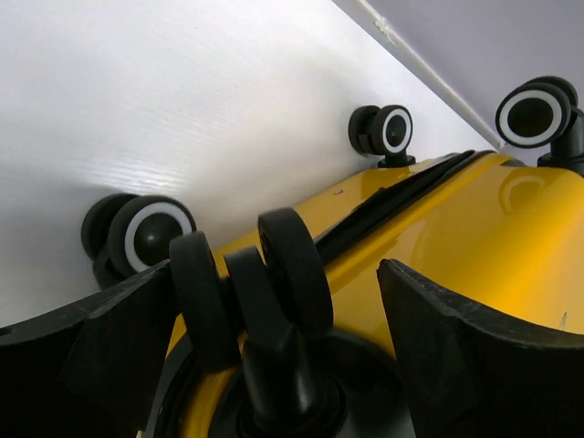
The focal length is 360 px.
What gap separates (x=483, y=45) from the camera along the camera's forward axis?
478 millimetres

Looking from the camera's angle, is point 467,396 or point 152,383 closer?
point 467,396

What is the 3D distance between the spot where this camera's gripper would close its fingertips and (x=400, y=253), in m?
0.085

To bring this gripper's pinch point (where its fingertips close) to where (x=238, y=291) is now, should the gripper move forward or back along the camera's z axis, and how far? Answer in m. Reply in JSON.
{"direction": "back", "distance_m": 0.038}

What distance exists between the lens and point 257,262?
120 millimetres

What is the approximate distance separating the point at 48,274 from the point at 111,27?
158 millimetres

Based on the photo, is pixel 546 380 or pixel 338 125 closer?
pixel 546 380

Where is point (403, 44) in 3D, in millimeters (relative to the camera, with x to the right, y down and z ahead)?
(154, -245, 492)

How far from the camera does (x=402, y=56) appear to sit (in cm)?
49.3

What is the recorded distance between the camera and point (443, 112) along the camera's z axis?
0.594 meters

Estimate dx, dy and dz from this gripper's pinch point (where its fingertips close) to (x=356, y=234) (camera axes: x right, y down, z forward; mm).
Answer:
(45, -8, 71)

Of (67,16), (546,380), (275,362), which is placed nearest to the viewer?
(546,380)

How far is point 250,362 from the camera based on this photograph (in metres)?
0.109

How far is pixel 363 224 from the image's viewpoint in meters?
0.228

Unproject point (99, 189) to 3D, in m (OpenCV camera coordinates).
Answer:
(-0.125, -0.021, 0.230)

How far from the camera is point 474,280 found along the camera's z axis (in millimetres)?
173

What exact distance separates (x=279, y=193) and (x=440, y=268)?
18.9cm

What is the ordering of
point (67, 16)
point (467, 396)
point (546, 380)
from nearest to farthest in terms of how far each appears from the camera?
1. point (546, 380)
2. point (467, 396)
3. point (67, 16)

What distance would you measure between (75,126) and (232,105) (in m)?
0.119

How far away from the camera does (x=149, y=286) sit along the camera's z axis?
0.116m

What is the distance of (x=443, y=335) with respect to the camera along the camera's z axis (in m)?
0.086

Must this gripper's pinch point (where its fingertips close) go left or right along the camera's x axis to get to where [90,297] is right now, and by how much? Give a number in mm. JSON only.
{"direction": "left", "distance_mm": 51}

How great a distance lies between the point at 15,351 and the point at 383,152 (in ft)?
1.248

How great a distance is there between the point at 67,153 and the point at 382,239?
0.650 feet

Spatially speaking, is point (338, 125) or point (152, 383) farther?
point (338, 125)

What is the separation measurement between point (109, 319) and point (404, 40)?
0.523 meters

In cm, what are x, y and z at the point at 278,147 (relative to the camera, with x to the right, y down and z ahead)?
(-1.3, -6.9, 33.4)
